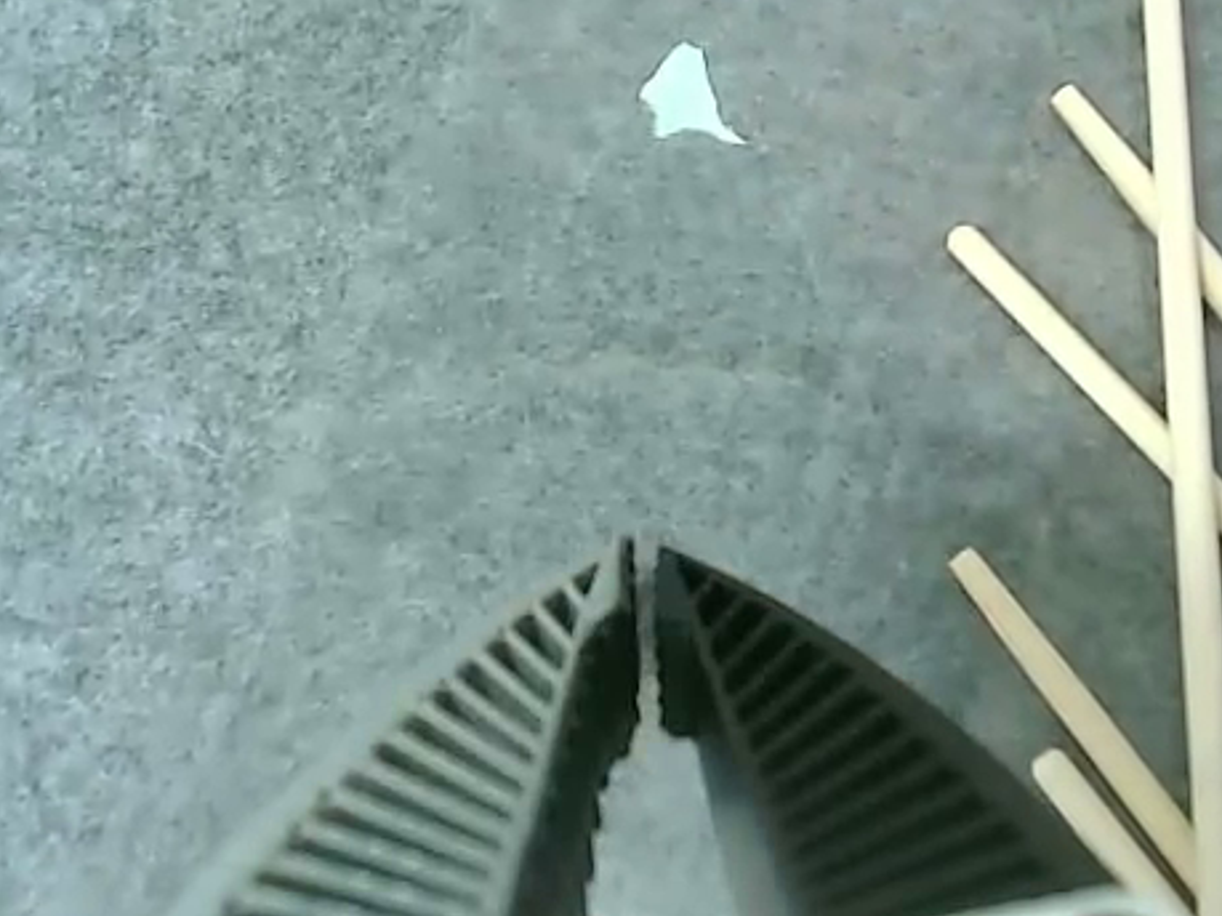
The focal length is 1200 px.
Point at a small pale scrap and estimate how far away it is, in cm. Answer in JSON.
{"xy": [674, 94], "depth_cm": 19.6}
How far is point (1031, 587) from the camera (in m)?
0.17
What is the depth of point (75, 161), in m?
0.21
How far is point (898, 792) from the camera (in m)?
0.09
